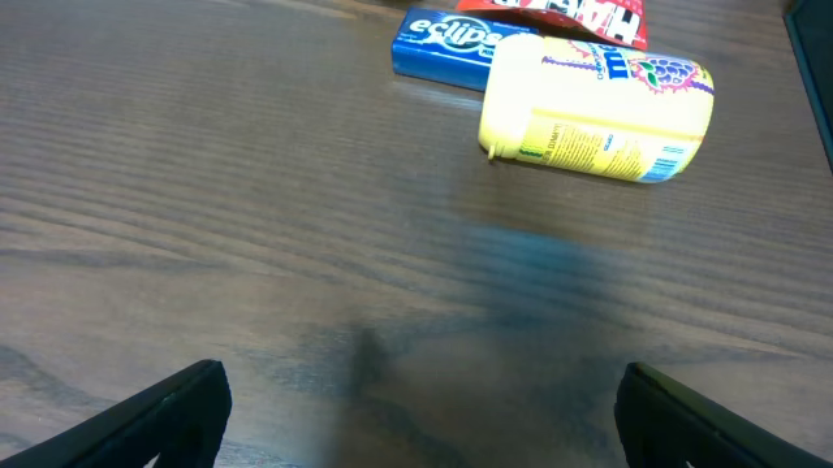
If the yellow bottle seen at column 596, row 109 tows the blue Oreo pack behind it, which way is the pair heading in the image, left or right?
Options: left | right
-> right
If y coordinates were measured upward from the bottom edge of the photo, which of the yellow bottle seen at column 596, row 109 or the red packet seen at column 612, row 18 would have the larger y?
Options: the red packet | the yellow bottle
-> the red packet
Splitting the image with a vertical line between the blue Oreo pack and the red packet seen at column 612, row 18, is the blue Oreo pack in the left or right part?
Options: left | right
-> left
